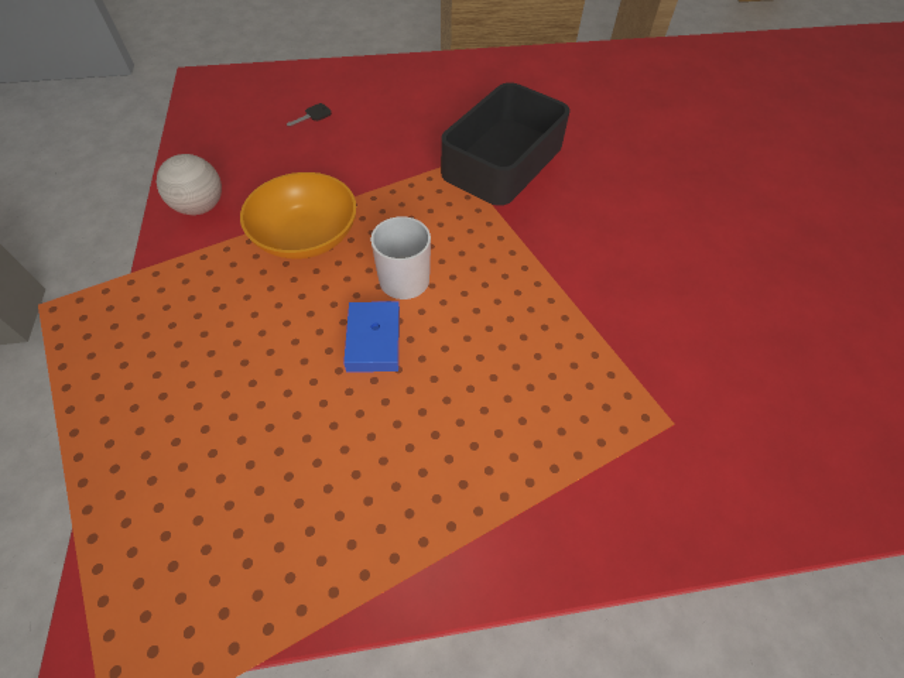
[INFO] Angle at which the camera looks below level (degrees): 57
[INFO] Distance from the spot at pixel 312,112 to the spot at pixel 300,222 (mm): 202
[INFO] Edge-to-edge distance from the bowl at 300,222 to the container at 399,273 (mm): 39
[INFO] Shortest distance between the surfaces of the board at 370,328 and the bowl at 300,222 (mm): 63
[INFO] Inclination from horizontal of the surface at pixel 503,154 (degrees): 0
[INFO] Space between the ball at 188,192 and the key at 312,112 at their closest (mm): 134
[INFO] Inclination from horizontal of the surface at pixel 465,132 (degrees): 90
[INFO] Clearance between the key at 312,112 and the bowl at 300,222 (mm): 138
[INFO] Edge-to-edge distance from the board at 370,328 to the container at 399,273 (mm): 14
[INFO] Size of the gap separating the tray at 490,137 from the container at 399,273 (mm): 117
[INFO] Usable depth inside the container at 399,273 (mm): 51
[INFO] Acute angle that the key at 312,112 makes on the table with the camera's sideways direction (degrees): 40
